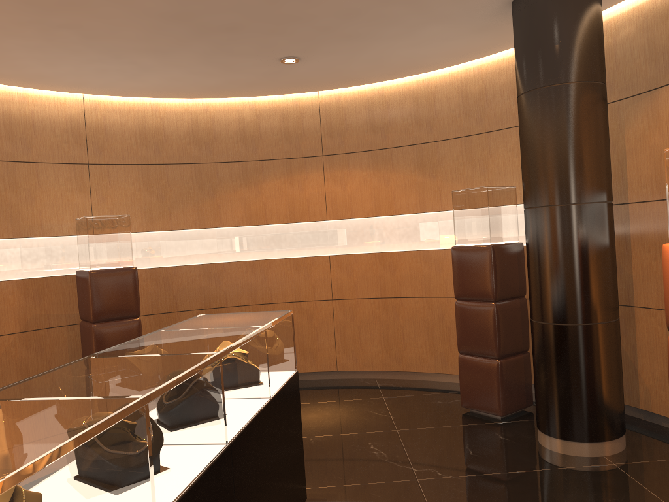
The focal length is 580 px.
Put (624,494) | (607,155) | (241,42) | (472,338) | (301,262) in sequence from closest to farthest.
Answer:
(624,494) < (607,155) < (241,42) < (472,338) < (301,262)

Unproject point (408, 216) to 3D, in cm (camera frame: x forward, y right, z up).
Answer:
(637, 82, 38)

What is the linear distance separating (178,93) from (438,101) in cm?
279

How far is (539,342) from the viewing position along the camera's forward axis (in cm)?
424

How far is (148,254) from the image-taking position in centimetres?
642

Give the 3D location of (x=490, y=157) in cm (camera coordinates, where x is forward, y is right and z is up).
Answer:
(579, 156, 94)

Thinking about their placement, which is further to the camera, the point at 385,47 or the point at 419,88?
the point at 419,88

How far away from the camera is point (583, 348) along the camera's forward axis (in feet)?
13.2

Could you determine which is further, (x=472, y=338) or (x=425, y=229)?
(x=425, y=229)

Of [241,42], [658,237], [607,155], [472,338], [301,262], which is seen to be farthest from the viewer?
[301,262]

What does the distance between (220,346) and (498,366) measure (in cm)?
314

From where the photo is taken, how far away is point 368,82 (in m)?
6.32

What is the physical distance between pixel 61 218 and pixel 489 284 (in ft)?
14.1

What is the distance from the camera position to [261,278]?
6741mm

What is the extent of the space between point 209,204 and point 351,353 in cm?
237

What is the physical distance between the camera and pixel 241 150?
6695mm

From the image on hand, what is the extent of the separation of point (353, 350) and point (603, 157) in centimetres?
359

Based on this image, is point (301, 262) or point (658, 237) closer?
point (658, 237)

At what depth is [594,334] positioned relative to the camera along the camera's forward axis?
4022 mm

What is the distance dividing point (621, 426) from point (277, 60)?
4.13m

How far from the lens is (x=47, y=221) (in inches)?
230

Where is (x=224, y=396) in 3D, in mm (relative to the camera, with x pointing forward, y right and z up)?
(2314, -440, -581)

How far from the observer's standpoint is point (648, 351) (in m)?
4.57
